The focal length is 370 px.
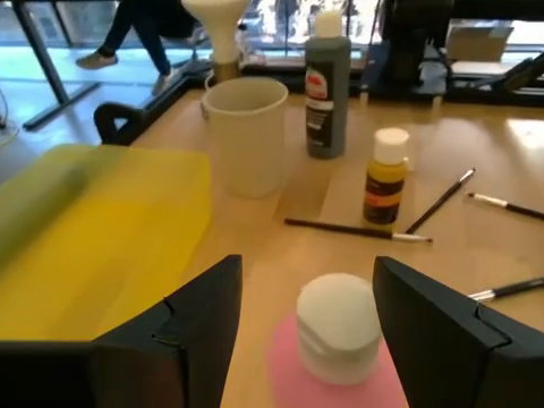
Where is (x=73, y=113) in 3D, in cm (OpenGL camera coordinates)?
(-144.5, 65.4, -265.7)

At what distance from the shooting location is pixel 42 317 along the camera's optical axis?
1.007 ft

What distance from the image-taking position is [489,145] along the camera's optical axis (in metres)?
0.459

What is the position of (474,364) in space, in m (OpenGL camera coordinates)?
(0.034, -0.027, -0.061)

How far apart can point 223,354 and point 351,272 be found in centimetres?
25.3

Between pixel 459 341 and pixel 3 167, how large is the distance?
2.675 metres

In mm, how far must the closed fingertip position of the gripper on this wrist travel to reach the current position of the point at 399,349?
33

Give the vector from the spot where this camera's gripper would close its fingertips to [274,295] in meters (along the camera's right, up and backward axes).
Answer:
(-0.008, -0.057, -0.201)

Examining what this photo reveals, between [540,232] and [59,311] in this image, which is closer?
[59,311]

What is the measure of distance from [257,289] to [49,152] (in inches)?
10.66

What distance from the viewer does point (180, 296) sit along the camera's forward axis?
7.6 cm

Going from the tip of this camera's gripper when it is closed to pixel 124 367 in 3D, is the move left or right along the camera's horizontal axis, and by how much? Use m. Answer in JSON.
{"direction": "left", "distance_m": 0.027}

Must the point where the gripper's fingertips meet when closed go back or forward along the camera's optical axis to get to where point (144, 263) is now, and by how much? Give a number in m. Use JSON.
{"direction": "forward", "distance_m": 0.162}

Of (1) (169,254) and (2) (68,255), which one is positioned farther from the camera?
(2) (68,255)

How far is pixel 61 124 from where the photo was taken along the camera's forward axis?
2.542m

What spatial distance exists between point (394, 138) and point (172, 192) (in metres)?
0.233

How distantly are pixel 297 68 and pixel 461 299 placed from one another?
0.630m

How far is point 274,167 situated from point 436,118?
27.6cm

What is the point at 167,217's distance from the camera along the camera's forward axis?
395 millimetres

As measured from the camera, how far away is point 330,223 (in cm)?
36.6

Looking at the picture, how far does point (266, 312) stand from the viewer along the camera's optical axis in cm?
29.8

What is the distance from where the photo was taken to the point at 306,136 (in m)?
0.459

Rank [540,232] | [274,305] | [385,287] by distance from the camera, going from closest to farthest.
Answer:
[385,287] < [274,305] < [540,232]

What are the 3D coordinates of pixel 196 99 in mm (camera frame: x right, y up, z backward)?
(-129, 179, -629)

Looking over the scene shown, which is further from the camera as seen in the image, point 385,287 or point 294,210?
point 294,210

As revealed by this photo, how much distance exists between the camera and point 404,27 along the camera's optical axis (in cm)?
50.3

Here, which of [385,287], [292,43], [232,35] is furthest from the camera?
[292,43]
